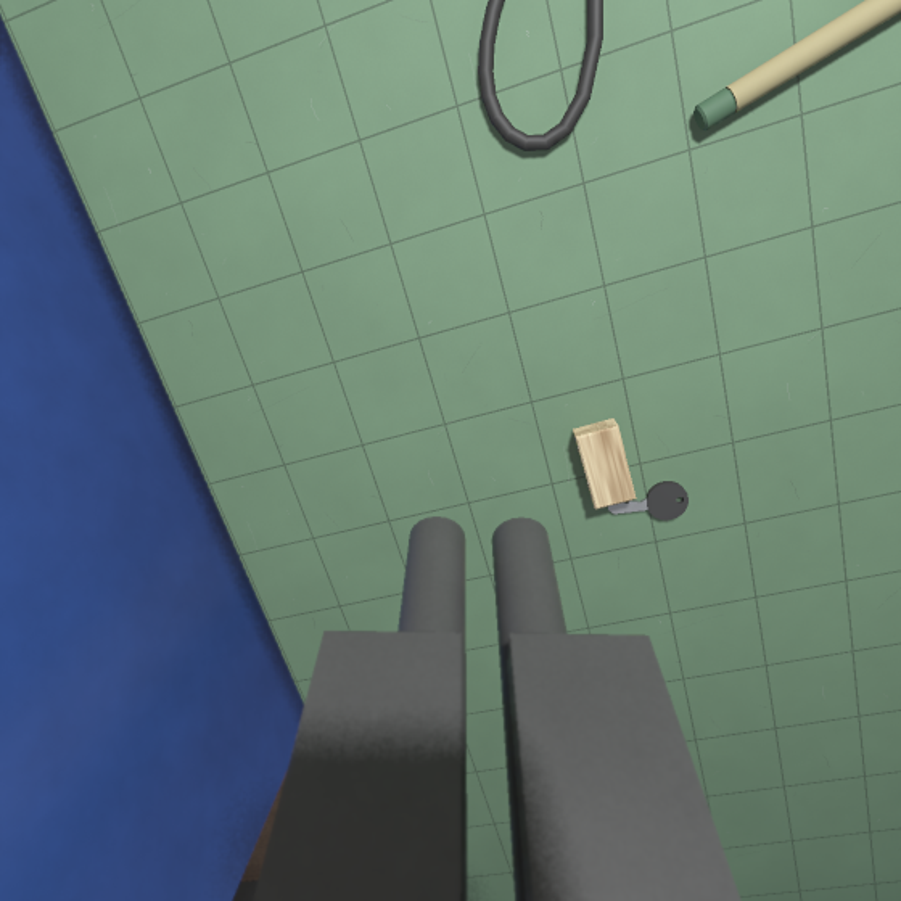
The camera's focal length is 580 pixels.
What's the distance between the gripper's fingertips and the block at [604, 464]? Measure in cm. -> About 17.8 centimeters from the block at [604, 464].
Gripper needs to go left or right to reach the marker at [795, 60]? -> Right, as far as I can tell.
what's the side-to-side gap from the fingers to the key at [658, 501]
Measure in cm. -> Best guess: 10.4 centimeters to the right.
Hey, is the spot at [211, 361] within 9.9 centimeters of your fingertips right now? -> No.
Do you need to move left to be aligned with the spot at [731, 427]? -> No.
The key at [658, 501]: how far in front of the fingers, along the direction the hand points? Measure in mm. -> 152 millimeters ahead.
